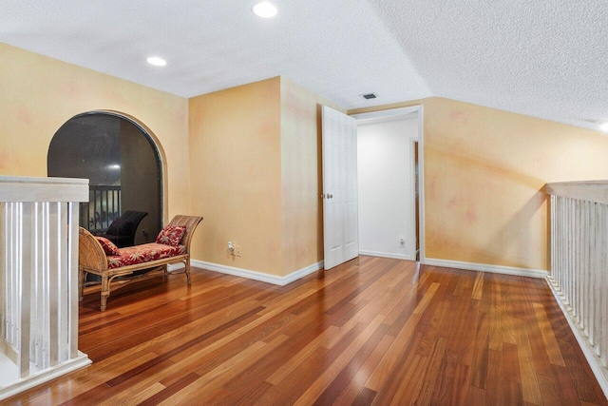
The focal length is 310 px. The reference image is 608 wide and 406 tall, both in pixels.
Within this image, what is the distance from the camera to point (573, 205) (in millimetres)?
2549

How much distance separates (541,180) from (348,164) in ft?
7.71

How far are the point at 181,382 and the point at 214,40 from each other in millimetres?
2554

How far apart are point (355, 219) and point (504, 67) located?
2730 millimetres

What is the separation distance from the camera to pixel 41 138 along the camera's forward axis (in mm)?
3010

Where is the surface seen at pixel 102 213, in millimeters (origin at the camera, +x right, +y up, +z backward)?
(-2379, -123, -3684)

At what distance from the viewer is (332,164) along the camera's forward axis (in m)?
4.19

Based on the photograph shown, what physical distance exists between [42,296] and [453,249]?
167 inches

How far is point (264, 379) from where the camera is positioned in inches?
68.2

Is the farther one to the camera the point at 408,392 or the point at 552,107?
the point at 552,107

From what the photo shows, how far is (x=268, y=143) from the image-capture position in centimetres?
361

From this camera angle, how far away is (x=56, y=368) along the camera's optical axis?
5.87 feet

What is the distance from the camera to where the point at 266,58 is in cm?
303

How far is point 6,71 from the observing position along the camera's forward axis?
2.77 m

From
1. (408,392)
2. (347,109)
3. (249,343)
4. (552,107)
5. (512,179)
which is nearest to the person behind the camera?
(408,392)

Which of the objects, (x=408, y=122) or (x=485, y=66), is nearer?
(x=485, y=66)

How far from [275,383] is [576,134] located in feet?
13.5

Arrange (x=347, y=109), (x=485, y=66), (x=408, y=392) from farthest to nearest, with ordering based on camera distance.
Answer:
(x=347, y=109) > (x=485, y=66) > (x=408, y=392)

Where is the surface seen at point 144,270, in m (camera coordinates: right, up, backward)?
(-1.93, -0.82, -3.78)

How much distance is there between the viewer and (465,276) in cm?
378

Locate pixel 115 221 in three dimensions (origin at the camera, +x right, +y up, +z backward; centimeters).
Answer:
(-230, -22, -381)

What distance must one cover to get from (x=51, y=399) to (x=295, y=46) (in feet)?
9.56

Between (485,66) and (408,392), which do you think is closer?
(408,392)
